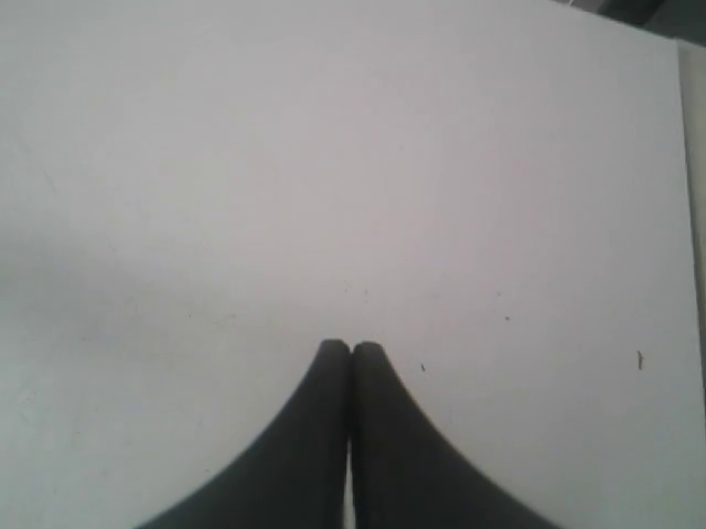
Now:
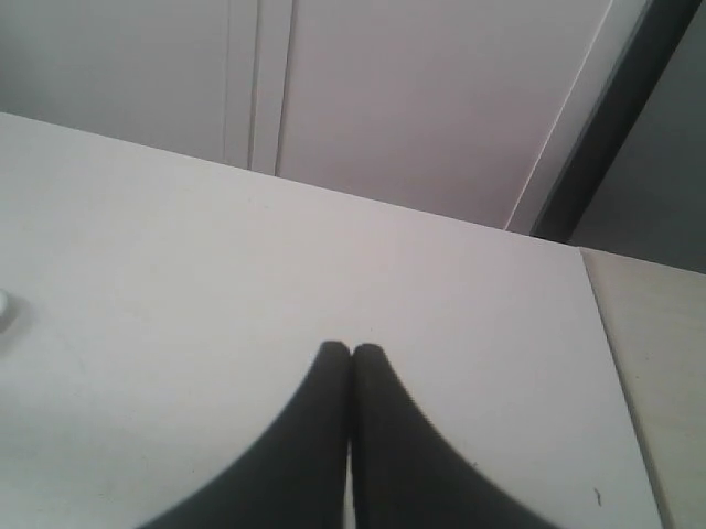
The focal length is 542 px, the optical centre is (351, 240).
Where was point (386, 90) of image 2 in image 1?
out of view
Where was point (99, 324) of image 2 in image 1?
[55, 137]
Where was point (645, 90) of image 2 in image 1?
out of view
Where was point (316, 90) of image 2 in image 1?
out of view
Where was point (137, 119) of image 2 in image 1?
out of view
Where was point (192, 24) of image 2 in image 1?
out of view
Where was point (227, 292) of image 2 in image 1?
[213, 100]
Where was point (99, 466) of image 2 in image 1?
[68, 313]
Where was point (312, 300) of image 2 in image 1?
[319, 115]
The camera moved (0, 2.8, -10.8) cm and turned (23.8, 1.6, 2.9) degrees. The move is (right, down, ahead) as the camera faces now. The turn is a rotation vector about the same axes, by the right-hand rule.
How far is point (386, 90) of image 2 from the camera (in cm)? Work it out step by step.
Match in image 1: out of view, so can't triangulate
Depth: about 89.0 cm
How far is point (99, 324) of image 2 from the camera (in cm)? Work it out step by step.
Match in image 1: (55, 137)
Lens distortion: small
With the camera's turn undone = (55, 137) rotated by (-23.8, -1.6, -2.9) degrees = (31, 382)
Shift in x = 31 - 99 = -68 px
Pixels from centre = 31 - 351 = -320 px
Depth = (focal length * move right - pixels from centre * move ahead) / shift = (542 * 0 - (-320) * (-10.8)) / (-68) = (0 - 3456) / (-68) = -3456 / (-68) = 50.8 cm
